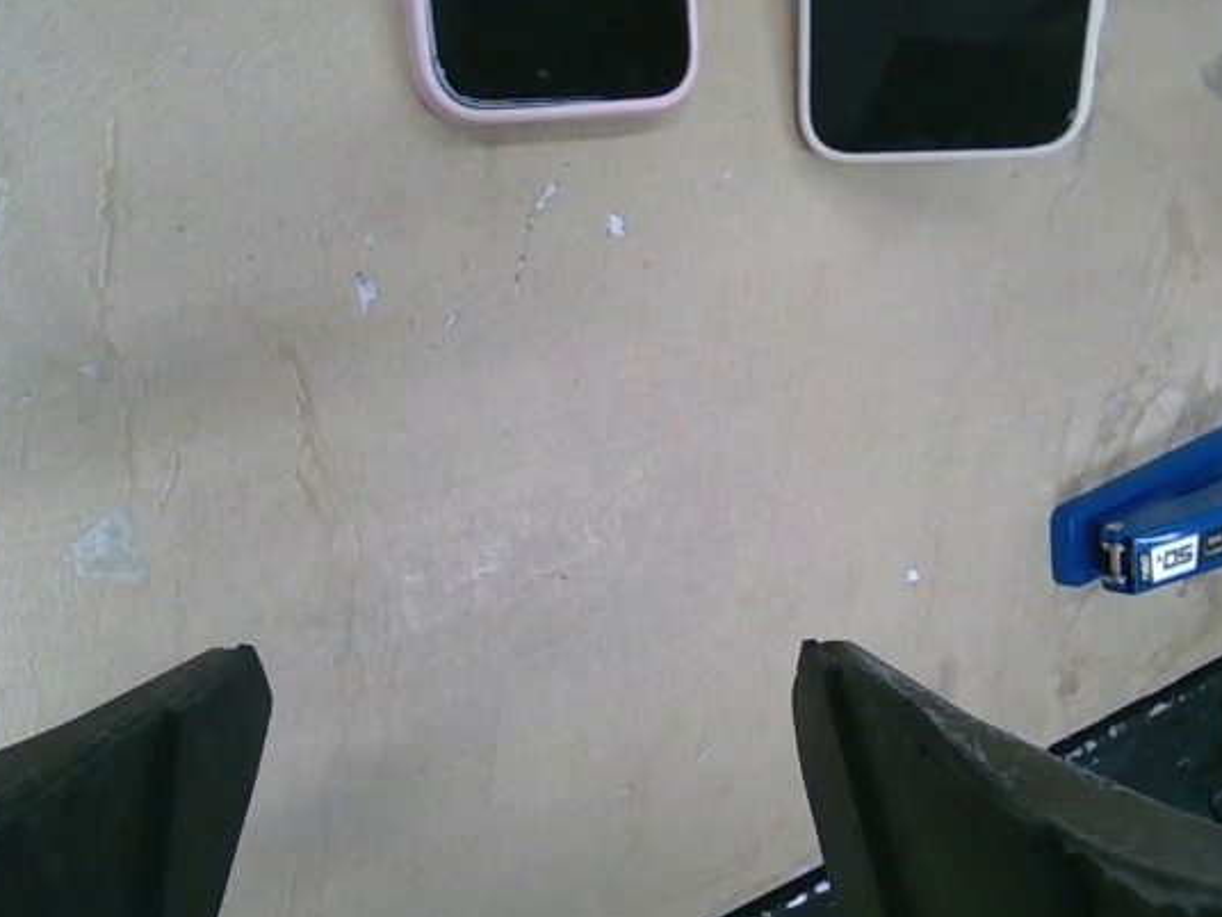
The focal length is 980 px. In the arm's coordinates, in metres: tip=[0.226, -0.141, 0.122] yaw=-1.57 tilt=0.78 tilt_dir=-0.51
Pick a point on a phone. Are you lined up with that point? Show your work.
Phone: pixel (552, 21)
Spot straight below the gripper: (356, 524)
Offset right in the image ≈ 0.047 m
Offset up in the image ≈ 0.122 m
Image right, in the arm's axes = (cos(yaw), sin(yaw)) = (cos(-1.57), sin(-1.57)) = (0.001, -1.000)
Image up, in the arm's axes = (-sin(yaw), cos(yaw)) = (1.000, 0.001)
Move = offset right × image right + offset up × image up = 0.047 × (0.001, -1.000) + 0.122 × (1.000, 0.001) = (0.122, -0.047) m
New position = tip + move = (0.226, -0.141) + (0.122, -0.047) = (0.348, -0.188) m
Distance to move = √(0.122² + (-0.047)²) = 0.131 m
Lined up (within 0.02 m)? 0.131 ≥ 0.02, so no
